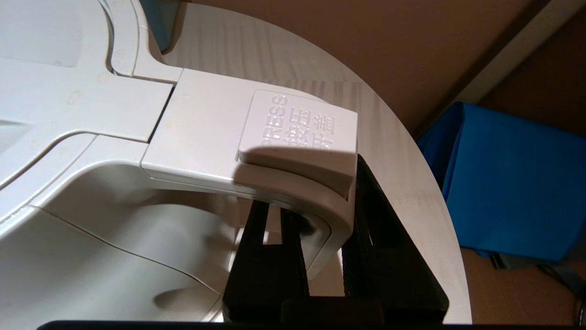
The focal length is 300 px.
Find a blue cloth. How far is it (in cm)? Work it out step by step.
Pixel: (507, 163)
Edge pixels: (483, 250), (518, 118)
Apparent size = sqrt((518 - 483)**2 + (250 - 118)**2) = 137 px
Physical size ~ 22.1 cm
Depth = focal length * physical size / apparent size = 300 * 22.1 / 137 = 48.4 cm
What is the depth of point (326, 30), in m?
0.416
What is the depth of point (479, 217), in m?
0.467
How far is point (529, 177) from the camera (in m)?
0.471
